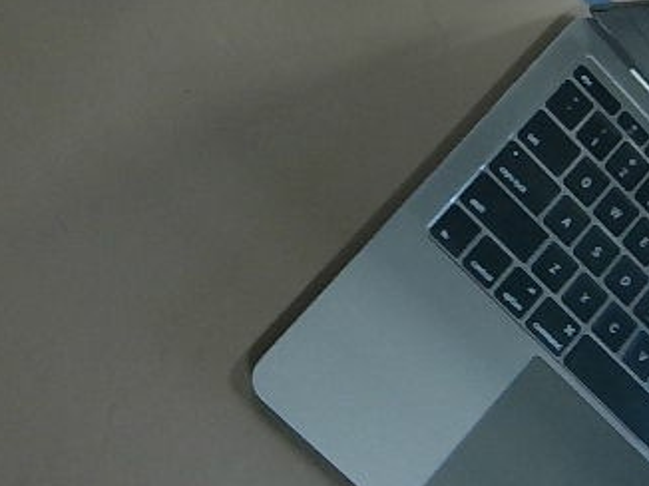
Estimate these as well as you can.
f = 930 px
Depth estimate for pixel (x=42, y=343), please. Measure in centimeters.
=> 36.6 cm
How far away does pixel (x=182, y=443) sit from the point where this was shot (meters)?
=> 0.377 m
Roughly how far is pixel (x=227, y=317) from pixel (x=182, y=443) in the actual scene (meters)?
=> 0.051 m
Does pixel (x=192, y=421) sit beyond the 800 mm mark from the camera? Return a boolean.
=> false
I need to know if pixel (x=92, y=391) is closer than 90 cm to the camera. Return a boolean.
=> true
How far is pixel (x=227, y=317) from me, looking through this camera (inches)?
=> 14.8 in
